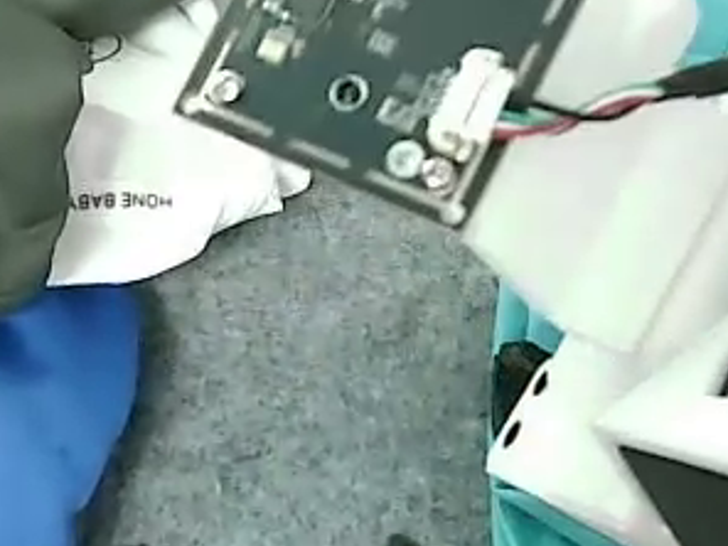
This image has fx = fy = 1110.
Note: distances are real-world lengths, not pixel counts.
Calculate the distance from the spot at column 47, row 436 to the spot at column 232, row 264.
~0.075 m
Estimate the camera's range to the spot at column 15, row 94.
~0.226 m
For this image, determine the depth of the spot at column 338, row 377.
~0.291 m
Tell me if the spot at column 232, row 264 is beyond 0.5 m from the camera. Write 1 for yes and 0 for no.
0
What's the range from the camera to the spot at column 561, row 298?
~0.140 m
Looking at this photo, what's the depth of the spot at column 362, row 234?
~0.303 m
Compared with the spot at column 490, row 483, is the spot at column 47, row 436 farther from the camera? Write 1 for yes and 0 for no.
0
